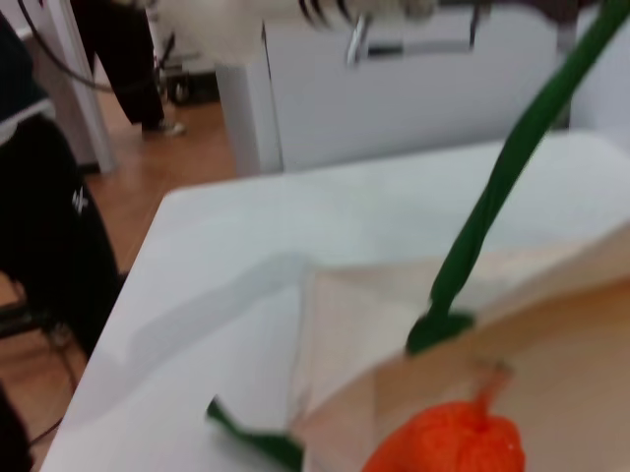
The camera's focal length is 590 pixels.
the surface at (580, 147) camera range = 0.803 m
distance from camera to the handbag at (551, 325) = 0.473 m
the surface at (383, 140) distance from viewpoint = 0.860 m
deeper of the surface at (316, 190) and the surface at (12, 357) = The surface at (12, 357)
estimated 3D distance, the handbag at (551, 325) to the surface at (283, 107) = 0.496 m
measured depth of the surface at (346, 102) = 0.832 m
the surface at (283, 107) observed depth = 0.831 m
